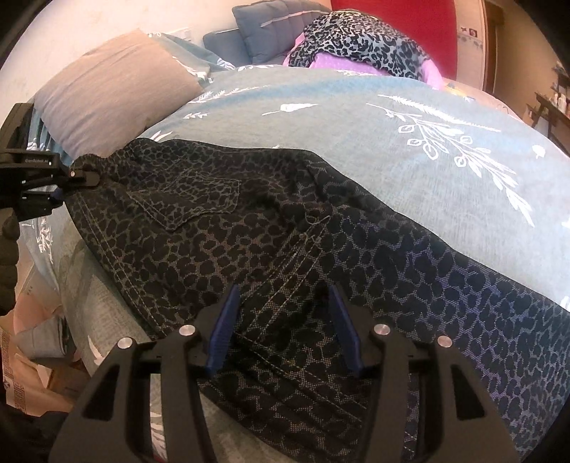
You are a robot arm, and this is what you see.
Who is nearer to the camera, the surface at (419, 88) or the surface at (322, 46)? surface at (419, 88)
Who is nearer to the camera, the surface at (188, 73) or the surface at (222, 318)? surface at (222, 318)
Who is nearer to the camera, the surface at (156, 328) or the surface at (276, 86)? surface at (156, 328)
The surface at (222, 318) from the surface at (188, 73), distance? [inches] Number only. 29.4
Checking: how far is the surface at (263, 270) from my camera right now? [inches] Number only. 5.6
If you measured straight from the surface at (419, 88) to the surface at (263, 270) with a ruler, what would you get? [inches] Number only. 23.7
